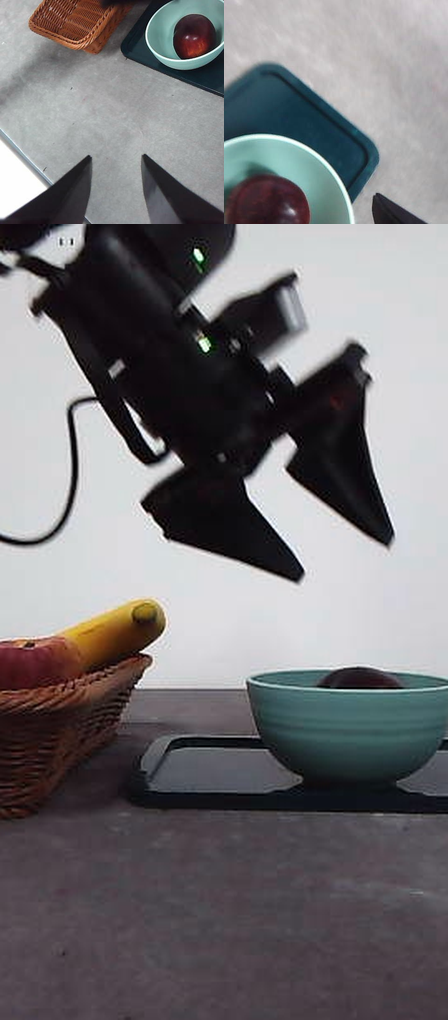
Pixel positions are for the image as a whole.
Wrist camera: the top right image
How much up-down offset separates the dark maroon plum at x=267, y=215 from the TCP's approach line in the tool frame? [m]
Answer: down: 0.05
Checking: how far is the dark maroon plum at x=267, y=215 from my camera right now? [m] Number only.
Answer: 0.19
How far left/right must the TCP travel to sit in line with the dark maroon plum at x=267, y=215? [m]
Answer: left: 0.02
